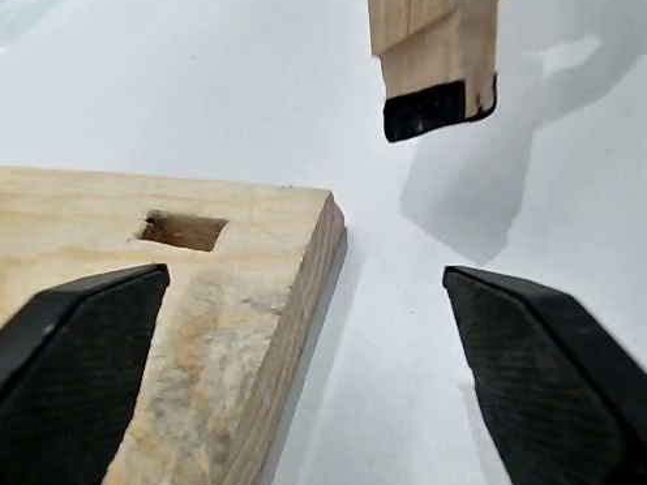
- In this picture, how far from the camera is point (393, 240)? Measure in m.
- 0.141 m
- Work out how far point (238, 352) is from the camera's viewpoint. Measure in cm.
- 10.5 cm
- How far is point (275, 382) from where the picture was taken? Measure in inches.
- 4.3 in
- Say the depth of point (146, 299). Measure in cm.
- 8.5 cm
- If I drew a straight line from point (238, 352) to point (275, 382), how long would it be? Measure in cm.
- 1.5 cm
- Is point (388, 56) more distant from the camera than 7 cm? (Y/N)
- Y
